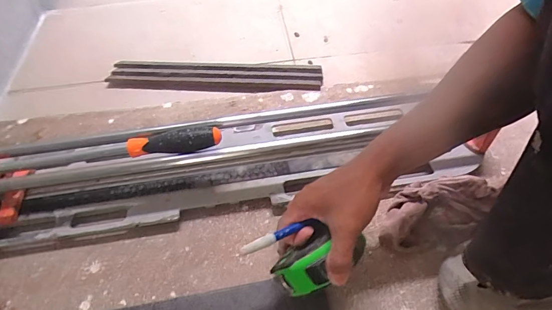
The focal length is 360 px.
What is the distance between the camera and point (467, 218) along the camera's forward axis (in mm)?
445

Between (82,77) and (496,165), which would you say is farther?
(82,77)

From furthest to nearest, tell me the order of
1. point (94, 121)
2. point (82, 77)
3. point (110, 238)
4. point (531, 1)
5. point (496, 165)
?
1. point (82, 77)
2. point (94, 121)
3. point (496, 165)
4. point (110, 238)
5. point (531, 1)

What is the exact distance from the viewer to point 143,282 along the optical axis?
1.415ft

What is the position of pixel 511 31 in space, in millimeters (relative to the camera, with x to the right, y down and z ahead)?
(214, -113, 326)

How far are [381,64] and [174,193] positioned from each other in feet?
1.43

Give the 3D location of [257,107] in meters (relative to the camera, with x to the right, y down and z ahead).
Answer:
(-0.031, -0.080, 0.604)

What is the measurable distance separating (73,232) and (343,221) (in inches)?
13.63

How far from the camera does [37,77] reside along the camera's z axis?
89.7 cm

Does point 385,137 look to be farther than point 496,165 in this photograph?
No

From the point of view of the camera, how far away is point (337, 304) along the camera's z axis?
0.41 m

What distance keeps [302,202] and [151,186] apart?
229mm

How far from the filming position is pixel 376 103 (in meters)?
0.50

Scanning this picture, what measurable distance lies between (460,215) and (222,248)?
0.30 meters

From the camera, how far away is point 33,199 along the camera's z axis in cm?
47.6

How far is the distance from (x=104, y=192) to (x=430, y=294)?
0.43 metres

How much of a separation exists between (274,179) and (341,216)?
0.17m

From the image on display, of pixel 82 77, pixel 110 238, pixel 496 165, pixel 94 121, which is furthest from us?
pixel 82 77

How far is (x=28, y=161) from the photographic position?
17.82 inches

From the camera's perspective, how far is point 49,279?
43.8 centimetres

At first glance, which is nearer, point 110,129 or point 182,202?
point 182,202

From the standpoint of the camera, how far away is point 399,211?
1.497 feet

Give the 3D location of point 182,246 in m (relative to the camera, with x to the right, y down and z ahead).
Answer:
(-0.119, 0.117, 0.455)
